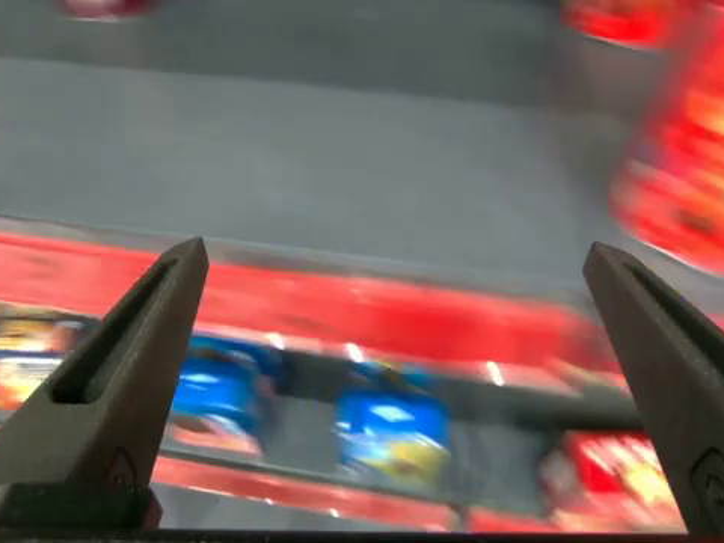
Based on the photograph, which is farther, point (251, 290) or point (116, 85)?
point (116, 85)

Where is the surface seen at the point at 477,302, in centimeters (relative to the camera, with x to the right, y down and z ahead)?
(5.1, 1.4, 21.9)

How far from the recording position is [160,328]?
95 mm

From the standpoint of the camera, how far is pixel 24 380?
0.507m

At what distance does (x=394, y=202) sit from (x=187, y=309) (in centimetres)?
15.5

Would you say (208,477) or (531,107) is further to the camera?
(208,477)

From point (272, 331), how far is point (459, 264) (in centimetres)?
9.6

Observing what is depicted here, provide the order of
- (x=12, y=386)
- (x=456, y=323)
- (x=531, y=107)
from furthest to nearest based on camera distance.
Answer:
1. (x=12, y=386)
2. (x=531, y=107)
3. (x=456, y=323)

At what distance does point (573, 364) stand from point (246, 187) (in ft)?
0.598

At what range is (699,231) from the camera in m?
0.204

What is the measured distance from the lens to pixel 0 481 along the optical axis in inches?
2.49

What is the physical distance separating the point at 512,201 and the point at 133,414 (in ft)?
0.689

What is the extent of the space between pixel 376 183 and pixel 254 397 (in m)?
0.333

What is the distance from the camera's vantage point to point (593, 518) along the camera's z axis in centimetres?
47.7

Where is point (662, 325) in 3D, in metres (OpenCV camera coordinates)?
(0.058, 0.010, 0.094)

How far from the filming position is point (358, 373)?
58.8 centimetres

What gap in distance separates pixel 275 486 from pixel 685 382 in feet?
1.786

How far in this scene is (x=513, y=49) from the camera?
1.103 ft

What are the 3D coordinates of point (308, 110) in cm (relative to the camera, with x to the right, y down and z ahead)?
(-3.2, -9.7, 29.7)

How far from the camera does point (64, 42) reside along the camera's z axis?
1.146ft

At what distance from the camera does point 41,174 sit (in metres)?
0.266

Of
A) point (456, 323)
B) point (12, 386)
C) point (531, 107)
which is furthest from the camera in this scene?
point (12, 386)

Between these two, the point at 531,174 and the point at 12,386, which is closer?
the point at 531,174
